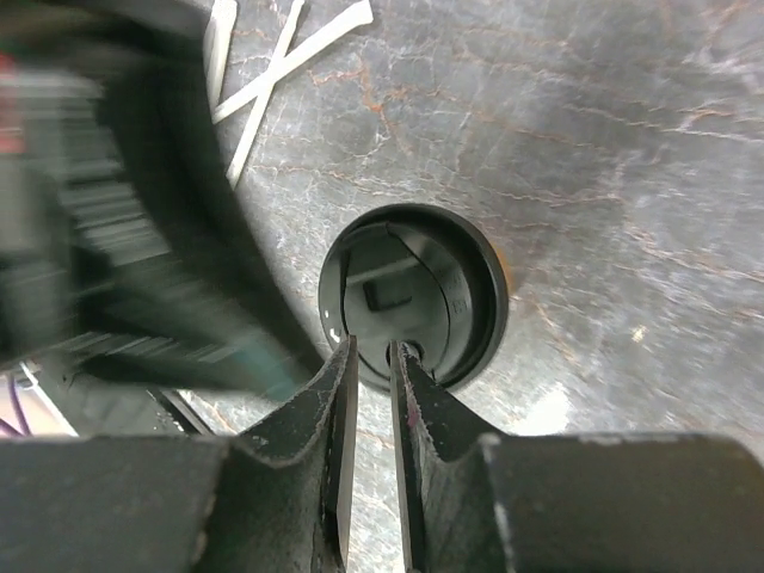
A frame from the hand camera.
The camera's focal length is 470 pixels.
With the gripper as reference, the snap-on black lid sits to the right.
The distance from the camera to the snap-on black lid is 19.2 cm.
